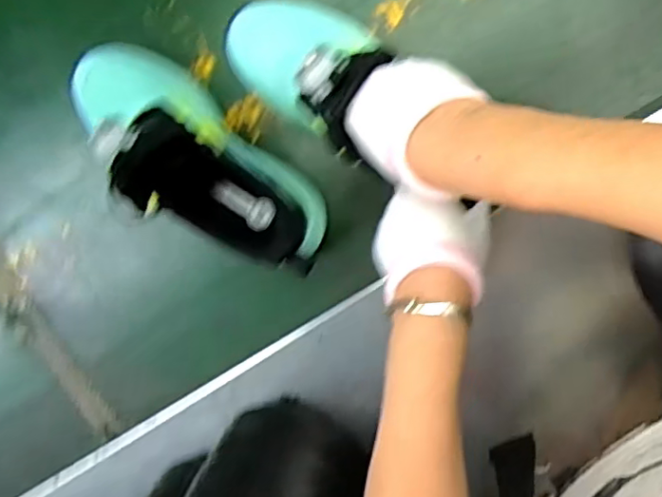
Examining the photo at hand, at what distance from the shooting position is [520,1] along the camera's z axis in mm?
452

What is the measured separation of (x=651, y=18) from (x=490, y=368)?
38.3cm

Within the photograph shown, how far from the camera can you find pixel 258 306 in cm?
58.4

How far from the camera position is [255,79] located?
47.2 cm

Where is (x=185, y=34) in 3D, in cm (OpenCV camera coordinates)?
(-11.4, -17.4, 51.2)

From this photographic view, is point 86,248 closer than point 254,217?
No

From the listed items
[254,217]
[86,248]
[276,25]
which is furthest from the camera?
[86,248]

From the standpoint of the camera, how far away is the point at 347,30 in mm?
462

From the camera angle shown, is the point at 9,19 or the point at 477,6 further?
the point at 9,19

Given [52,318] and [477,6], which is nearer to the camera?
[477,6]

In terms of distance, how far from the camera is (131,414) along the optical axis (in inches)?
23.32

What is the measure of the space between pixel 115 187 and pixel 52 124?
0.218 metres

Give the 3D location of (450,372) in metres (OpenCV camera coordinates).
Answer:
(0.073, 0.075, 0.353)

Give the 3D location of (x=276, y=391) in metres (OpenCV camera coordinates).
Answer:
(-0.043, 0.124, 0.541)

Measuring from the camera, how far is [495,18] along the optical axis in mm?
459

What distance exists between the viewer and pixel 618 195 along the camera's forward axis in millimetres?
243

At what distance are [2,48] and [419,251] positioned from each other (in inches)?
16.53

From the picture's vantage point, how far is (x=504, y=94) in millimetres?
466

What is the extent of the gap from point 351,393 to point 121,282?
0.224m

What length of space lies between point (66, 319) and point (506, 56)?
45.1 centimetres

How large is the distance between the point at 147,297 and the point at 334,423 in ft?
0.652

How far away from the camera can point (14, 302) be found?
23.29 inches

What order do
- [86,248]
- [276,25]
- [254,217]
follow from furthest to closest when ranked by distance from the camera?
1. [86,248]
2. [254,217]
3. [276,25]
